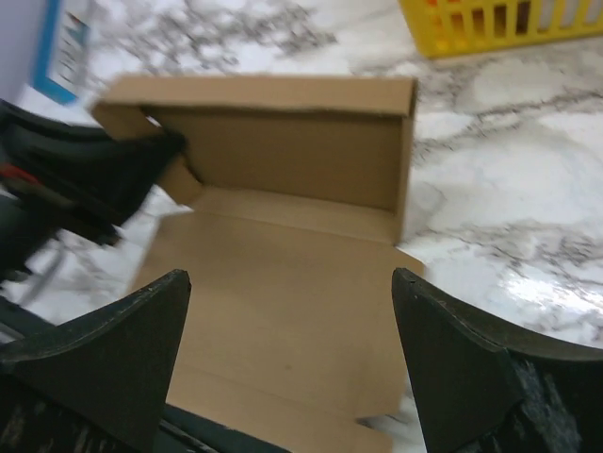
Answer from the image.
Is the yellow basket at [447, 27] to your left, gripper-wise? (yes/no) No
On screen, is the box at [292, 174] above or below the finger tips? In the photo, the box at [292, 174] is above the finger tips.
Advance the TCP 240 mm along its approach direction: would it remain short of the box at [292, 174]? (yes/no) No
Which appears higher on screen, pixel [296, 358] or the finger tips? The finger tips are higher in the 2D image.
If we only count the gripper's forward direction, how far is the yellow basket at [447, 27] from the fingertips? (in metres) The yellow basket at [447, 27] is 0.215 m ahead.
